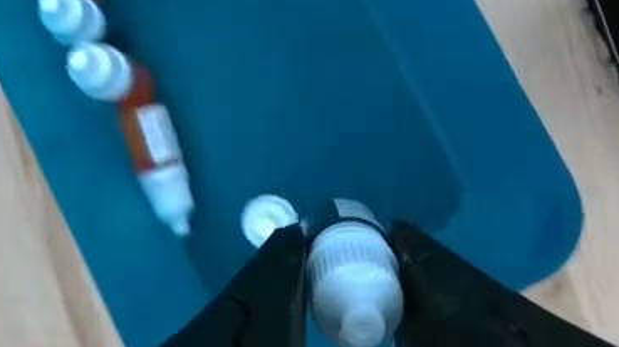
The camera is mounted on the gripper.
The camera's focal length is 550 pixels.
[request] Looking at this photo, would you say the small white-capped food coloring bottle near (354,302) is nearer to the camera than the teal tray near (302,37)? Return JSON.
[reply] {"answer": true}
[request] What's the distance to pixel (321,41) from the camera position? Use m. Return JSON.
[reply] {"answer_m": 0.211}
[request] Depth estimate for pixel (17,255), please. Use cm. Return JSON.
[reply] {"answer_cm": 20.9}
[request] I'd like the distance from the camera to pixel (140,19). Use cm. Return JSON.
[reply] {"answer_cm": 20.9}
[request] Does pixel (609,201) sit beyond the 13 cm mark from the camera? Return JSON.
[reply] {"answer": true}
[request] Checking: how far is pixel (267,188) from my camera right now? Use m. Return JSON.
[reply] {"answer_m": 0.210}
